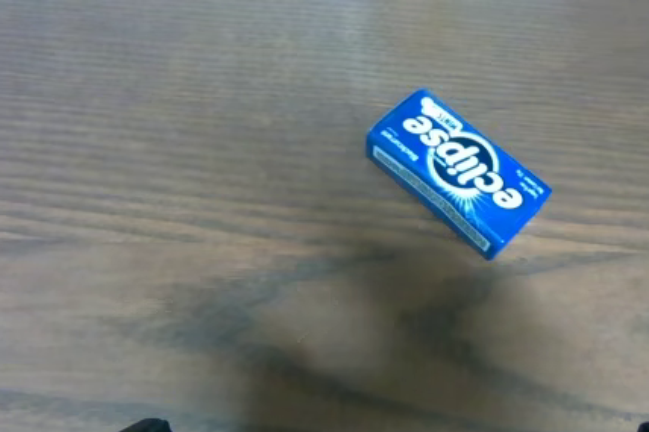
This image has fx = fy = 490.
est. length of the blue rectangular Eclipse mint box at (466, 179)	3.0 inches.
the blue rectangular Eclipse mint box at (466, 179) camera distance	8.2 inches.
the blue rectangular Eclipse mint box at (466, 179) aperture needed	1.5 inches.
